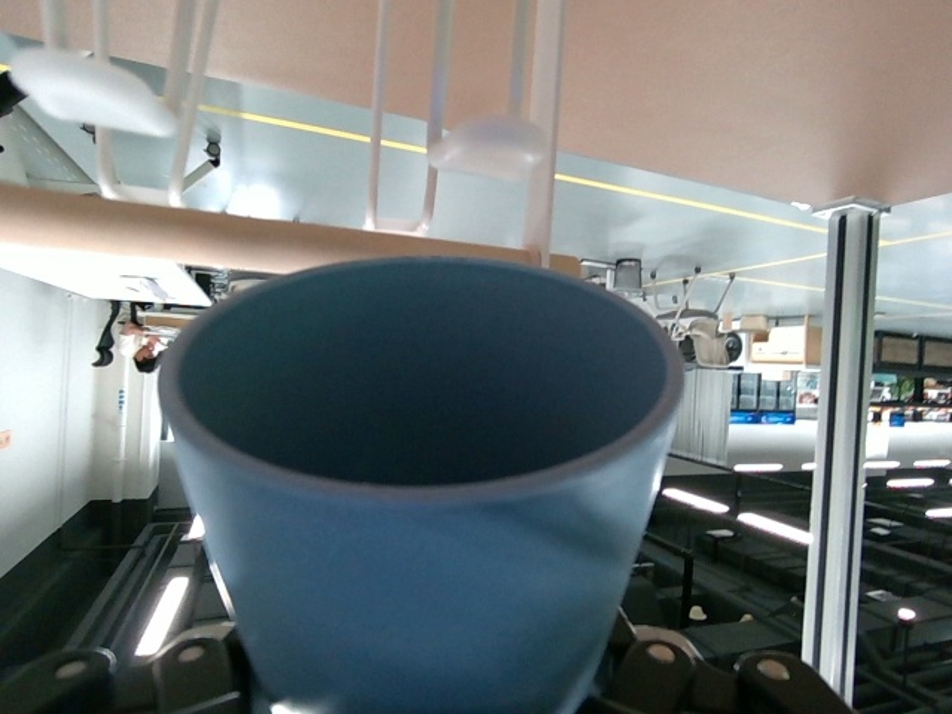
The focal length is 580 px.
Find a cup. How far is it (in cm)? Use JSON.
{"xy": [424, 491], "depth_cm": 6.7}
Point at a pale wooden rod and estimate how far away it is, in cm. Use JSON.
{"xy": [91, 222], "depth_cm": 12.4}
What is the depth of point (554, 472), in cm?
7.0
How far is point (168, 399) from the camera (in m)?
0.078
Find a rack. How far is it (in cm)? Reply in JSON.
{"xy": [545, 91], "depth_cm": 18.3}
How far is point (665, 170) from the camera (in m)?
0.532
